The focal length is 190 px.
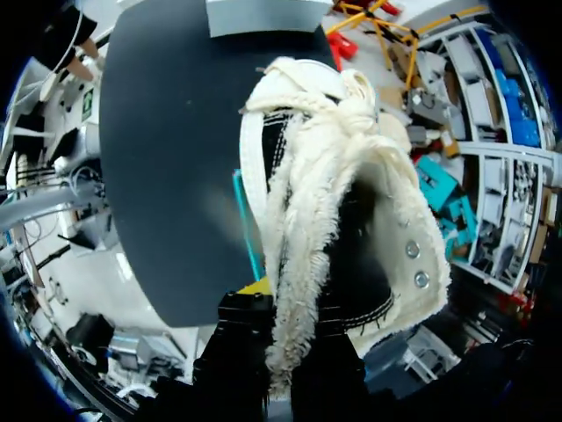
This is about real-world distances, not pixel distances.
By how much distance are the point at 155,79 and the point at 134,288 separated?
1.522m

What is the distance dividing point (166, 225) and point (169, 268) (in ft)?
0.395

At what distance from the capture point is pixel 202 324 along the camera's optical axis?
46.5 cm

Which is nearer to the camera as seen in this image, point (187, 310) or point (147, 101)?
point (147, 101)

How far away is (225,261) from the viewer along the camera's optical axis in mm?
440

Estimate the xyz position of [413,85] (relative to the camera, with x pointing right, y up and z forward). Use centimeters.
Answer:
(134.9, 125.1, 122.2)

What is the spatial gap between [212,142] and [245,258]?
0.289m

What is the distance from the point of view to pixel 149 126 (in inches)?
12.95

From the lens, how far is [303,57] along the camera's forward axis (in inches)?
14.68

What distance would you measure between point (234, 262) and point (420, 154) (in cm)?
164.5

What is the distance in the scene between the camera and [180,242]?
0.404 meters

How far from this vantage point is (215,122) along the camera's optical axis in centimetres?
36.9

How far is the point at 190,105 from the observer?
34.5cm

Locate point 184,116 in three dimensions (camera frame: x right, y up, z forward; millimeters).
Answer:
(-219, 210, 348)

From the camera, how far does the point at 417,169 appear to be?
3.828ft

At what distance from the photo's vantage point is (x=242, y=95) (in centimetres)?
36.8

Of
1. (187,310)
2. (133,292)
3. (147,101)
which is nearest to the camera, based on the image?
(147,101)

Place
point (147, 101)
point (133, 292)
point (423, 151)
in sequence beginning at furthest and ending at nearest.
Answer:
point (423, 151), point (133, 292), point (147, 101)

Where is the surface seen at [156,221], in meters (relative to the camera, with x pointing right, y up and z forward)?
(-0.301, -0.031, 0.379)

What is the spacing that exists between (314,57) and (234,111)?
0.902 ft

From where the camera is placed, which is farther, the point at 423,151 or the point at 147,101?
the point at 423,151

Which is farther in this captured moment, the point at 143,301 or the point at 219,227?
the point at 143,301

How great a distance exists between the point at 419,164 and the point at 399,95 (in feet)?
2.166
